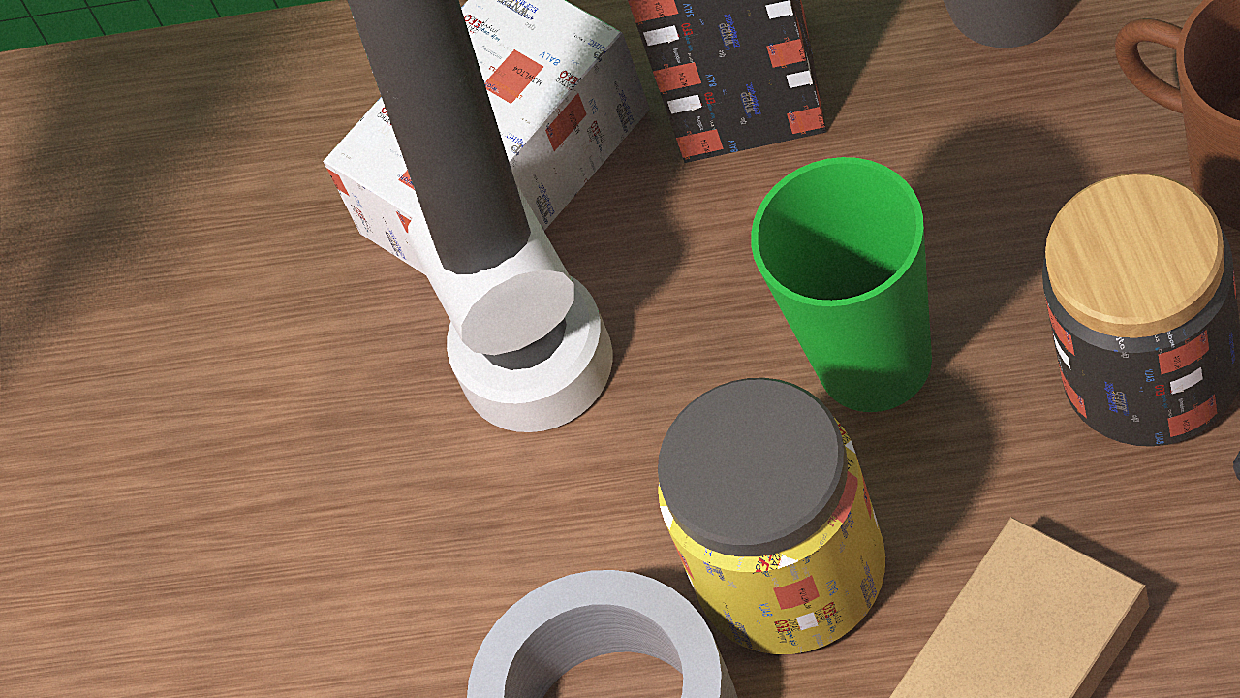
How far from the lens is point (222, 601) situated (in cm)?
157.6

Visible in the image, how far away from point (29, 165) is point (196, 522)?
22.7 cm

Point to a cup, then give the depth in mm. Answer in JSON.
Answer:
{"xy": [846, 255], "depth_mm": 1541}

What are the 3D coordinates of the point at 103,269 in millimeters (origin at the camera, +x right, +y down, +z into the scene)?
(-246, -38, 1679)

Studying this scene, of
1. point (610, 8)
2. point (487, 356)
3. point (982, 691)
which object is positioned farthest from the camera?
point (610, 8)

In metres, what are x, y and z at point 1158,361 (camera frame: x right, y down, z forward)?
(0.221, 0.005, 1.450)

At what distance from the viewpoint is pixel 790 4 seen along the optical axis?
154.5 cm

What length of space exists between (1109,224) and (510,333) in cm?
26.1

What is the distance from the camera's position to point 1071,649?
1456 millimetres

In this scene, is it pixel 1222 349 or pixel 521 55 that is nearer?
pixel 1222 349

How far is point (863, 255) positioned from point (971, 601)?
0.542ft

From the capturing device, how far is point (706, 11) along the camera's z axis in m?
1.542

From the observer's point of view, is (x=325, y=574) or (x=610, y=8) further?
(x=610, y=8)

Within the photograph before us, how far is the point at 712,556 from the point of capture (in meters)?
1.437

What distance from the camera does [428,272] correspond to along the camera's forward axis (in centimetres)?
152.1

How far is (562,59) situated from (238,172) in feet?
0.607

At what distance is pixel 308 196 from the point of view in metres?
1.676

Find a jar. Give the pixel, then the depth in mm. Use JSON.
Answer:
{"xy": [770, 516], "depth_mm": 1421}

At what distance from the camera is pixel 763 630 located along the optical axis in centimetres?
148.1
